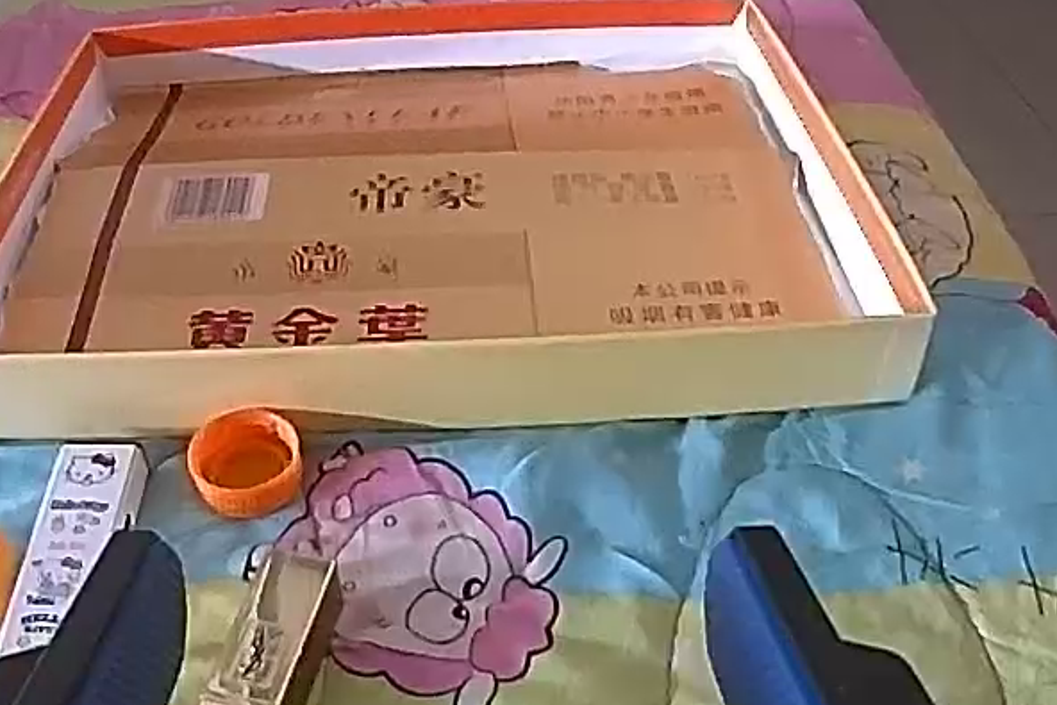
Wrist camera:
Which way should the gripper drift, left or right, to bump into the gold box near (270, 680)?
Answer:
left
Assuming x increases rightward, does the gold box near (270, 680) have a smaller x-coordinate than the image's centre pixel?
Answer:
yes
